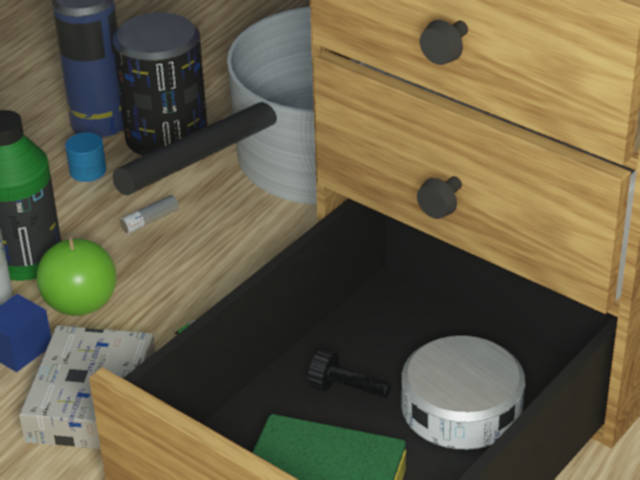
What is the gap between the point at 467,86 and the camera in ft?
3.198

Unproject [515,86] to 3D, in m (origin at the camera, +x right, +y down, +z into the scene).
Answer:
(0.119, -0.094, 0.949)

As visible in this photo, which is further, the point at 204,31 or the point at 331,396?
the point at 204,31

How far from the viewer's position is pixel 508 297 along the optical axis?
45.50 inches

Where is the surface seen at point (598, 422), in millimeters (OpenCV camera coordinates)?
(193, 126, 1079)

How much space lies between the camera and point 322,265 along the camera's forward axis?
3.762ft

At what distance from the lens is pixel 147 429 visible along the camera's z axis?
3.185ft

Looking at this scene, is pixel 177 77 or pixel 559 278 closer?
pixel 559 278

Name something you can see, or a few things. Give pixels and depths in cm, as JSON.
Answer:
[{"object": "block", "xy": [22, 332], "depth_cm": 114.4}]

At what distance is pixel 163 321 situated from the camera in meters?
1.197

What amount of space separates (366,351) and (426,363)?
7.4 cm

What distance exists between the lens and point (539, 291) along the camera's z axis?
1.131m

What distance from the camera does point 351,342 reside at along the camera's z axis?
45.58 inches

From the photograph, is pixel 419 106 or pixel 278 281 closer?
pixel 419 106

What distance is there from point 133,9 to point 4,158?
42.8 centimetres

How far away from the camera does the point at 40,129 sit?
140.5 centimetres

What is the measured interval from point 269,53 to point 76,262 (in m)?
0.311

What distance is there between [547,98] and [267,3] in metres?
0.679
